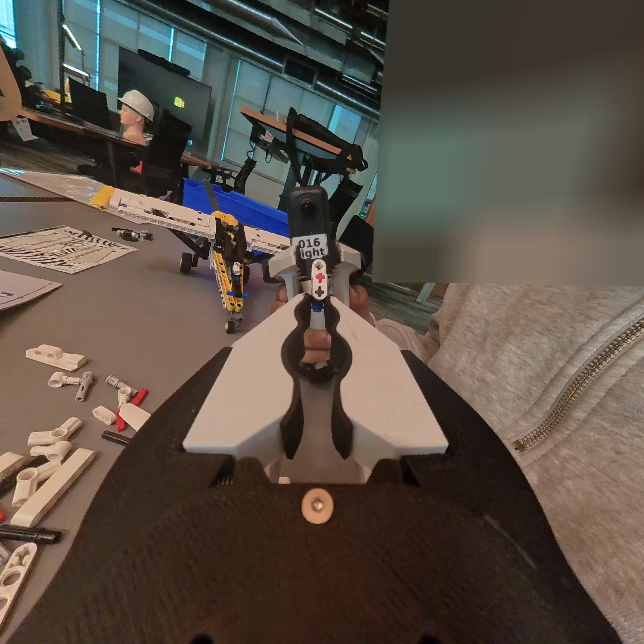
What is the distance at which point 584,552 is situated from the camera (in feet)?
0.402

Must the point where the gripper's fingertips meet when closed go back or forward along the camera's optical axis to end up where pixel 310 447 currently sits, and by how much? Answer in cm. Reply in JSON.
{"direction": "forward", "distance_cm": 6.7}

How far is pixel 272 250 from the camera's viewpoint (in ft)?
1.289

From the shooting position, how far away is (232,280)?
1.077 ft

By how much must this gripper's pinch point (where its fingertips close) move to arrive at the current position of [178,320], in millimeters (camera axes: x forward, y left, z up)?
(155, 163, -13)

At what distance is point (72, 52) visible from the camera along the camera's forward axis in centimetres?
456.5

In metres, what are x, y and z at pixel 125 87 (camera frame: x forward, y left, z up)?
(4.857, 3.524, 4.211)

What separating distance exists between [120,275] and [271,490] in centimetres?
39.6

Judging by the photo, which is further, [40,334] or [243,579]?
[40,334]

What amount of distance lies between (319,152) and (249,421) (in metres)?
1.897

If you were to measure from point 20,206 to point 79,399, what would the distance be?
0.447 meters

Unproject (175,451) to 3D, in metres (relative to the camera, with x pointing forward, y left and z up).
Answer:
(0.063, 0.034, -0.030)

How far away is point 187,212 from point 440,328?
0.351m

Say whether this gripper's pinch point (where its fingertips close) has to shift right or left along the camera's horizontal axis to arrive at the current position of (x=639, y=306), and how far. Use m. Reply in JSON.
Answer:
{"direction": "right", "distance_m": 0.159}

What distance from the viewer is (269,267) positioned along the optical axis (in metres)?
0.205

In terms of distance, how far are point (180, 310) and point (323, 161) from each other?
185.4cm

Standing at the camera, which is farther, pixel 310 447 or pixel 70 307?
pixel 70 307

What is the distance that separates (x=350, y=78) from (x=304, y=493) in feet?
20.888

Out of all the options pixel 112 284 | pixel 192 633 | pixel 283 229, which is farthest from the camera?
pixel 283 229

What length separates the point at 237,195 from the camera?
0.721 m

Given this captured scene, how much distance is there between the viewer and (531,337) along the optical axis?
0.186m

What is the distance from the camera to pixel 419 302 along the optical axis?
4.239 metres

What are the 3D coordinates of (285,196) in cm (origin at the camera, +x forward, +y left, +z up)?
(173.7, 23.4, 81.0)

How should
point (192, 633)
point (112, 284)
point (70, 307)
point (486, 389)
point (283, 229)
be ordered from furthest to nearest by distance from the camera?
point (283, 229) → point (112, 284) → point (70, 307) → point (486, 389) → point (192, 633)

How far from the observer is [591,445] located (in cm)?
13.7

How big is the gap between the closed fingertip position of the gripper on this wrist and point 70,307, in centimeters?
26.7

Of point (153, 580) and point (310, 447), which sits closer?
point (153, 580)
